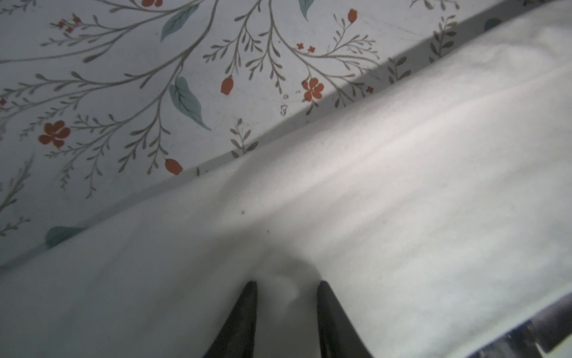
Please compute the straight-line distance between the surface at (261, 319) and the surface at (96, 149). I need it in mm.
About 118 millimetres
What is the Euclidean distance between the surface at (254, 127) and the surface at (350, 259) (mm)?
About 81 millimetres
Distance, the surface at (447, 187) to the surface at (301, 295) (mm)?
About 87 millimetres
